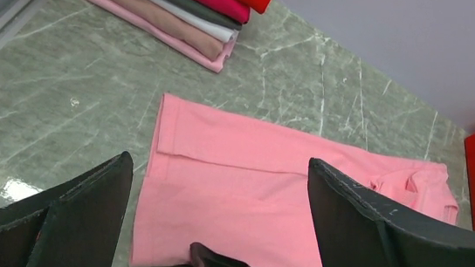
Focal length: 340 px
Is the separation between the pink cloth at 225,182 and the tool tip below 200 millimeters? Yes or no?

no

